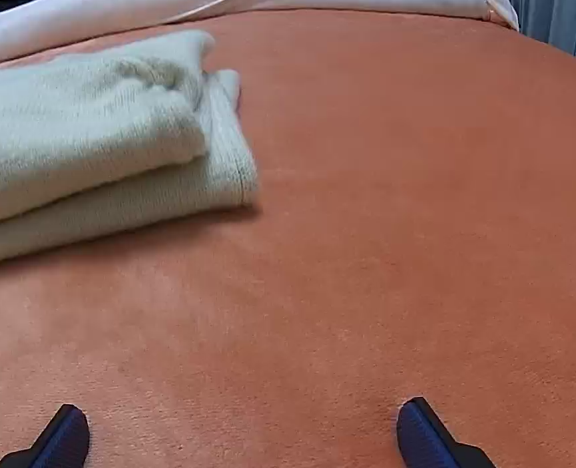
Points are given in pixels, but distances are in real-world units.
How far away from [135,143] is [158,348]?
9.4cm

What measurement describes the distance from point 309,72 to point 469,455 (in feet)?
1.248

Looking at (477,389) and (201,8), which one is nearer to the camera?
(477,389)

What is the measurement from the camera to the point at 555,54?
0.849 m

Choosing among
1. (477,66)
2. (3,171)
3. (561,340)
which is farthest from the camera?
(477,66)

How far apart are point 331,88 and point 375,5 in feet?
2.781

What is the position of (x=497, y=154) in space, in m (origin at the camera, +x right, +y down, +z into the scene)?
(0.140, -0.057, 0.248)

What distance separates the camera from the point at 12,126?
0.169 m

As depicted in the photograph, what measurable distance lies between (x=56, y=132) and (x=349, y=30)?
24.41 inches

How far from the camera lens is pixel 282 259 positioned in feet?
0.526

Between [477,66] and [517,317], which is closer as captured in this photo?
[517,317]

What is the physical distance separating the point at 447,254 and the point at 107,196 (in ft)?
0.499

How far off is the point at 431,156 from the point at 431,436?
0.186 m

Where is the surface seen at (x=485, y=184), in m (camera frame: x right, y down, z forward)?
(0.112, -0.031, 0.214)

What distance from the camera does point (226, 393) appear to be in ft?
0.365

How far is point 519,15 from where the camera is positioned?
1.499m

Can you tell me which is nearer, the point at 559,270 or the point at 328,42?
the point at 559,270

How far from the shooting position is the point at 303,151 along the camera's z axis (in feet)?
0.781

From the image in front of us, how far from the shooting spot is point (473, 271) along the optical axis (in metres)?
0.157

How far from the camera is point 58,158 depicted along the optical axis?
0.528 ft

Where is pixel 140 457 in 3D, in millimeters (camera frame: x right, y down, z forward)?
(-38, 58, 91)

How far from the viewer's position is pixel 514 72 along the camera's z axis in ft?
1.694

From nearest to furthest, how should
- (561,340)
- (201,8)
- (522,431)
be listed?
(522,431)
(561,340)
(201,8)
